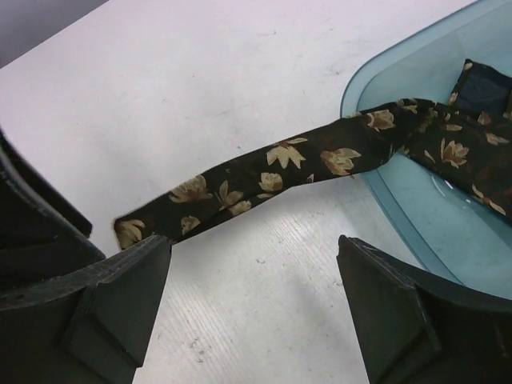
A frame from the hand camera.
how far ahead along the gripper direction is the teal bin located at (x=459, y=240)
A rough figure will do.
8 cm

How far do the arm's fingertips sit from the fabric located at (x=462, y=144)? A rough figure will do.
26 cm

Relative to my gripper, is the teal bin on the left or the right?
Right

